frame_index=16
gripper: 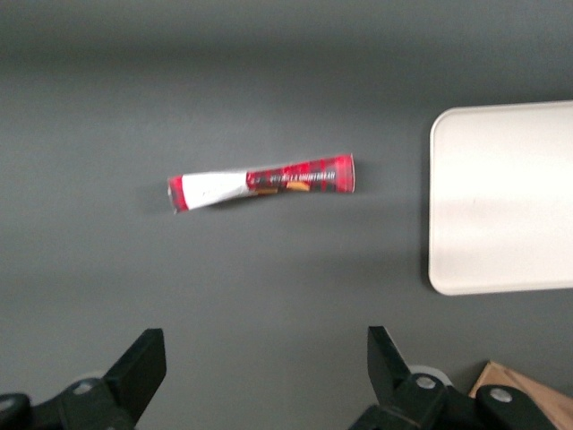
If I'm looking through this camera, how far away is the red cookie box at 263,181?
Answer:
Around 15.1 inches.
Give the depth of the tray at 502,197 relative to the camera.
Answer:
Around 19.5 inches.
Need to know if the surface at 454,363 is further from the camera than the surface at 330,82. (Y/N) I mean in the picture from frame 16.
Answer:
Y.
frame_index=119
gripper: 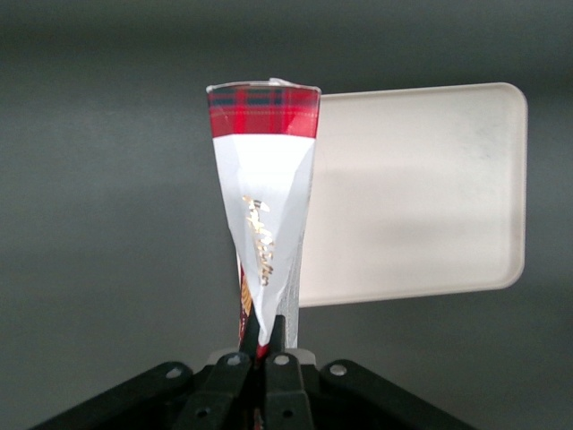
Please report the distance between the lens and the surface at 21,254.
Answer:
Around 17.5 inches.
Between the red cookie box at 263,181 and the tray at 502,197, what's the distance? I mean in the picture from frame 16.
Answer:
Around 13.8 inches.
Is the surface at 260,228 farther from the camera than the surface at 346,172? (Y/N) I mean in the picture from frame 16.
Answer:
Y.
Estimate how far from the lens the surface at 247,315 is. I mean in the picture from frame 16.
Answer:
Around 20.9 inches.
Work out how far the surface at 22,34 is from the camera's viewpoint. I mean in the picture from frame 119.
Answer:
Around 16.0 inches.
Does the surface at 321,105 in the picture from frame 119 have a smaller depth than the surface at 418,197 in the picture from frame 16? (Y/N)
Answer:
Y.
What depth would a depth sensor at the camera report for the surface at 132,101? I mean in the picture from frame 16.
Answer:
Around 18.6 inches.
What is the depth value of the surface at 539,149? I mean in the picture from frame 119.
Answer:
Around 17.6 inches.
